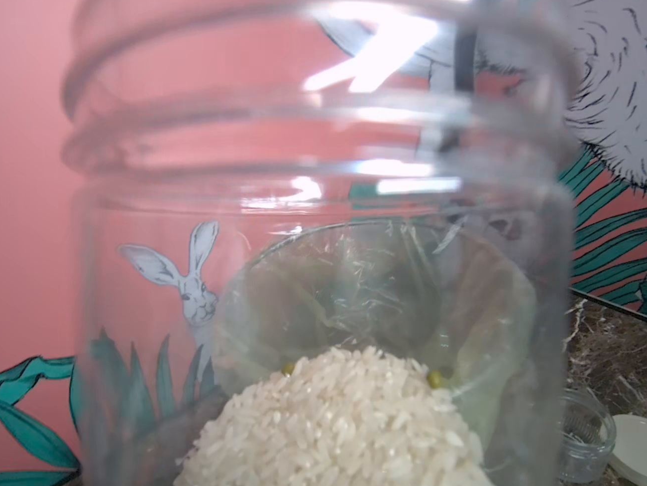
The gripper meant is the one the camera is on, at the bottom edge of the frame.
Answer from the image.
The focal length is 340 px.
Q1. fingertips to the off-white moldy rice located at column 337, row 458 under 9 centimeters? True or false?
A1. true

